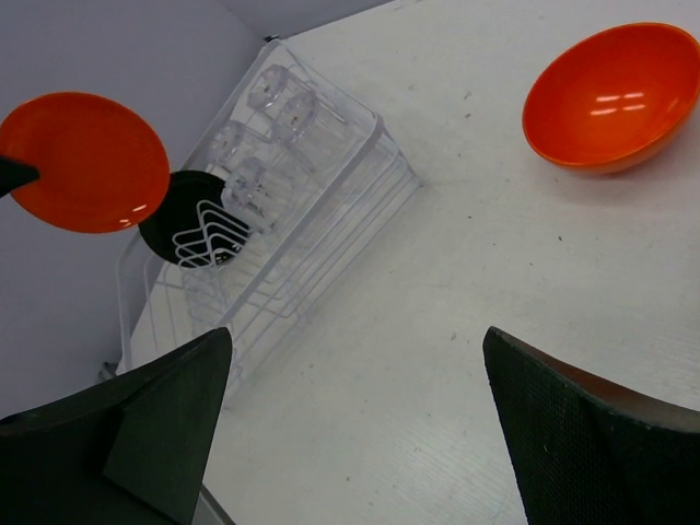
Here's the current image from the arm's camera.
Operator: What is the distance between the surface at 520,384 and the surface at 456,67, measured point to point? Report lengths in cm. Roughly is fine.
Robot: 45 cm
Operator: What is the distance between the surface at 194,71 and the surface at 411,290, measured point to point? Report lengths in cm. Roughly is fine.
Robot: 67 cm
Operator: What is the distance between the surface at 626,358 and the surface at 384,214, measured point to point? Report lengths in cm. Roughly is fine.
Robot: 27 cm
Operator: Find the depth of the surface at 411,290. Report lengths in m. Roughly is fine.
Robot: 0.41 m
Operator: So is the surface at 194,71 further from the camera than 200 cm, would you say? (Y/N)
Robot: N
